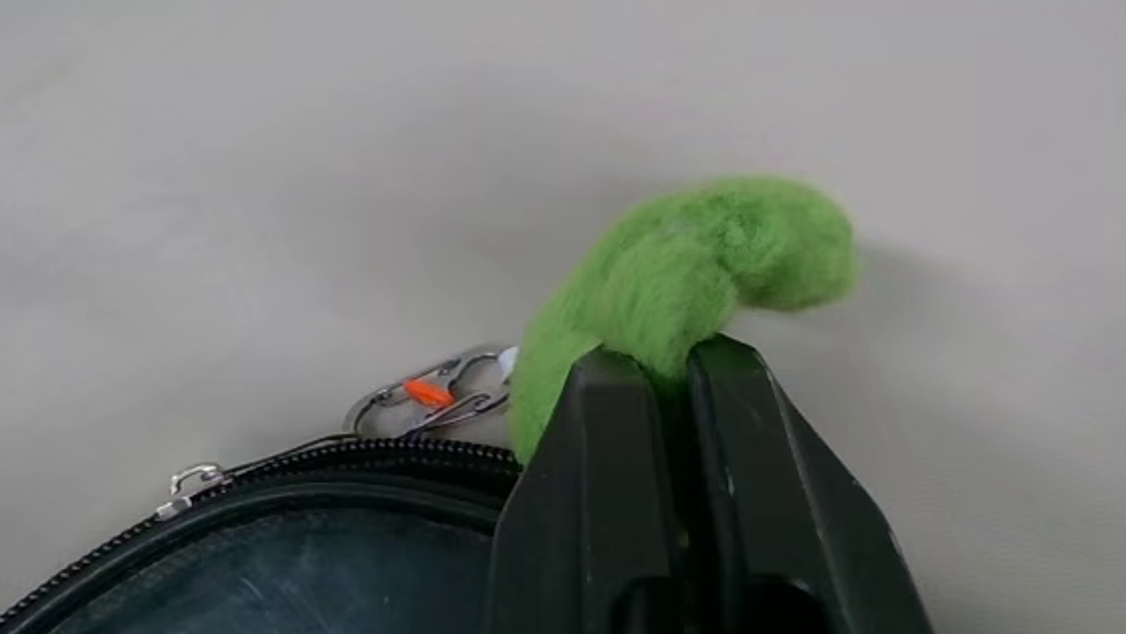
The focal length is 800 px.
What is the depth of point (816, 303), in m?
0.10
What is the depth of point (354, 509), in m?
0.11
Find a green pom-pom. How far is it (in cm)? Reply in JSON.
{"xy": [697, 255], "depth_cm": 8.8}
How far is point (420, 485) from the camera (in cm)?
11.1
